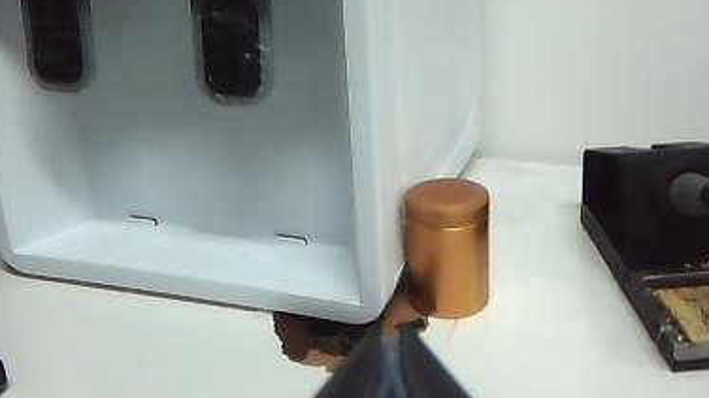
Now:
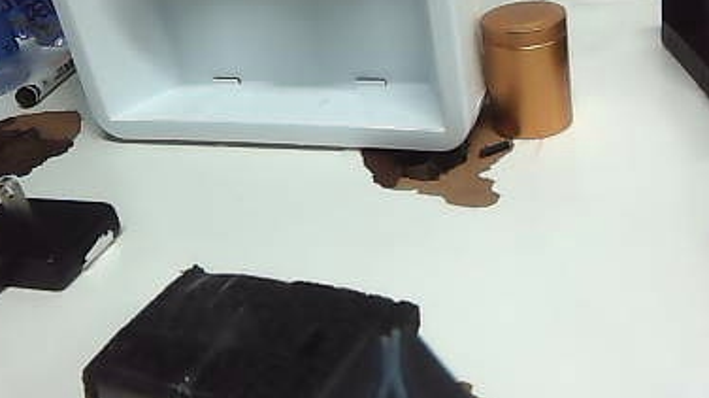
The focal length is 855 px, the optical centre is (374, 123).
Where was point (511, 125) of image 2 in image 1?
[428, 301]
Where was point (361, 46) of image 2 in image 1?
[284, 203]
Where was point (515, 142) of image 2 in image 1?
[430, 320]
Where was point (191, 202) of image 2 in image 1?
[87, 359]
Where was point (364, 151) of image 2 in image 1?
[277, 315]
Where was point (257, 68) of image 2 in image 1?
[176, 212]
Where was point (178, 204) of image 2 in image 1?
[73, 360]
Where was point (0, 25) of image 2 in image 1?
out of view
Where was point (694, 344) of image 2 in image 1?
out of view
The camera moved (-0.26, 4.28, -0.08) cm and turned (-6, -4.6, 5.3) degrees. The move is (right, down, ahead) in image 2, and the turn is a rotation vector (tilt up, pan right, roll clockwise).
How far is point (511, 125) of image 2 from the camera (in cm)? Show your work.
Same point in image 1: (428, 301)
Lens distortion: small
With the camera's turn undone = (428, 301) rotated by (6, 4.6, -5.3) degrees = (508, 202)
Disparity in y = 202 - 125 = 77 px
Pixels from centre = 202 - 123 = 79 px
Depth = (focal length · move down - pixels from centre · move ahead) / disparity = (855 · 4.28 - 79 · (-0.08)) / 77 = (3659.4 - (-6.32)) / 77 = 3665.72 / 77 = 47.6 cm
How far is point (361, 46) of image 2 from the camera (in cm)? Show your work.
Same point in image 1: (284, 203)
Lens distortion: small
With the camera's turn undone = (284, 203) rotated by (6, 4.6, -5.3) degrees = (357, 118)
Disparity in y = 118 - 46 = 72 px
Pixels from centre = 118 - 123 = -5 px
Depth = (focal length · move down - pixels from centre · move ahead) / disparity = (855 · 4.28 - (-5) · (-0.08)) / 72 = (3659.4 - 0.4) / 72 = 3659 / 72 = 50.8 cm
